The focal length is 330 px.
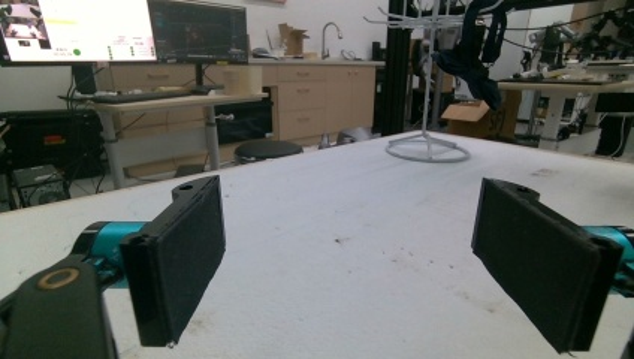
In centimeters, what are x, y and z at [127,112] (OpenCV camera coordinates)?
(-73.8, -25.9, 125.9)

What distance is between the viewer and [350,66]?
337.5 centimetres

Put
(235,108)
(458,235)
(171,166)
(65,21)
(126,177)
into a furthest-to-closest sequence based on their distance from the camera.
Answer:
(235,108) → (171,166) → (126,177) → (65,21) → (458,235)

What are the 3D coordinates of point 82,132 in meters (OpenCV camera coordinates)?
(-1.574, -0.316, 2.164)

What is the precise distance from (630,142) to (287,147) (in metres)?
3.089

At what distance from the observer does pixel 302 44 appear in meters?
3.140

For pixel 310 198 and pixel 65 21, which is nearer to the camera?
pixel 310 198

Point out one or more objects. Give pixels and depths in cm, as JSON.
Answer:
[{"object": "round stool", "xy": [268, 150], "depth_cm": 148.2}]

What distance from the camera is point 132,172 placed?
2401 mm

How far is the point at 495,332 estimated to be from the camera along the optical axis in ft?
0.579

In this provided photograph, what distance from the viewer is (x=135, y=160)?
176.2 cm

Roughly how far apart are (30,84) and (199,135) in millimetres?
1390

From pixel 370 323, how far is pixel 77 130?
8.466ft

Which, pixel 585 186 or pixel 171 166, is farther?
pixel 171 166

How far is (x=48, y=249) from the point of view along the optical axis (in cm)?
26.0

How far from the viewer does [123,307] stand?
196 mm

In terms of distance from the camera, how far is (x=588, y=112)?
240.5 cm

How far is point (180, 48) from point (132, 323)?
186.5 centimetres
